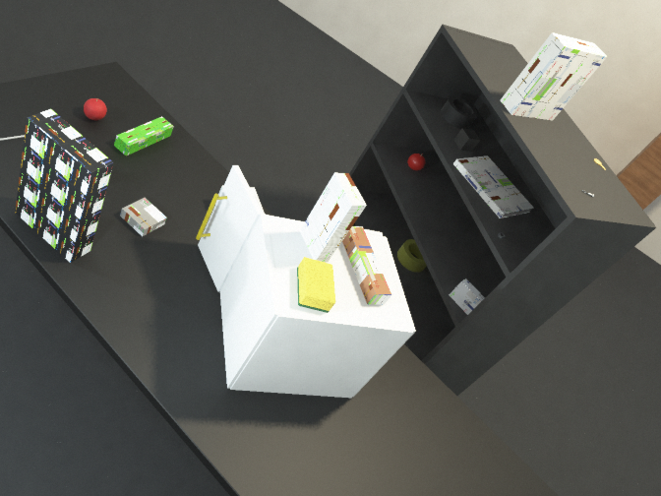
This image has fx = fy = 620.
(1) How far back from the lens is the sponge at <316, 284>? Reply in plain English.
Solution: Measured from the camera, the sponge at <316, 284> is 1.23 m away.
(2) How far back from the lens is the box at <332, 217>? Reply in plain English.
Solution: Measured from the camera, the box at <332, 217> is 1.26 m away.
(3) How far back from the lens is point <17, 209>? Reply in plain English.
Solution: Measured from the camera, point <17, 209> is 1.41 m away.
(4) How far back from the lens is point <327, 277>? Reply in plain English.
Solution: Measured from the camera, point <327, 277> is 1.25 m away.
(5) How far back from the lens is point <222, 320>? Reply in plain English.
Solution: Measured from the camera, point <222, 320> is 1.48 m away.
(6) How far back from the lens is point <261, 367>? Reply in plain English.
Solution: Measured from the camera, point <261, 367> is 1.32 m away.
